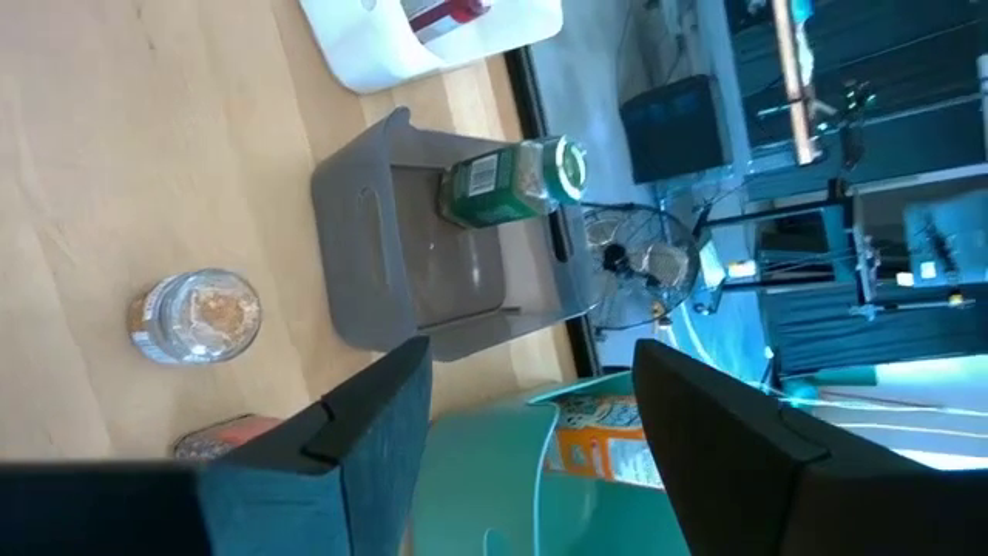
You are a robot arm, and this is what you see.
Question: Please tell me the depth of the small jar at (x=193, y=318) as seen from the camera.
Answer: 19.9cm

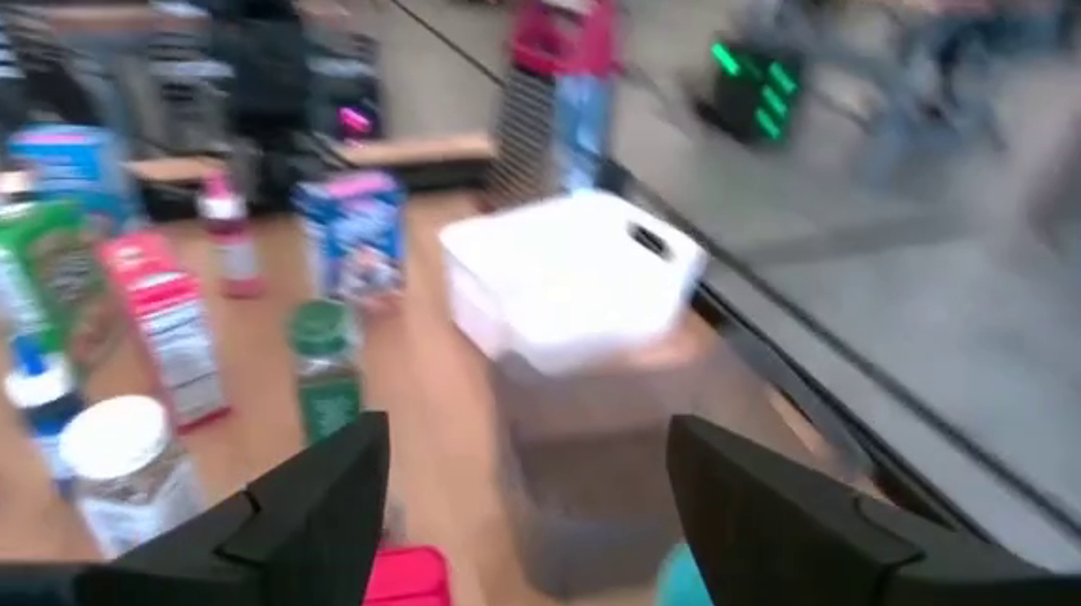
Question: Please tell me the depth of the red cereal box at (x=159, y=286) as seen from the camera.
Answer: 37.7cm

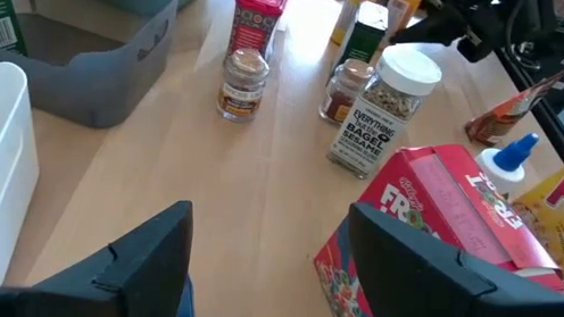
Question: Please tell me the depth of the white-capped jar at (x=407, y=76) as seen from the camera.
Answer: 25.4cm

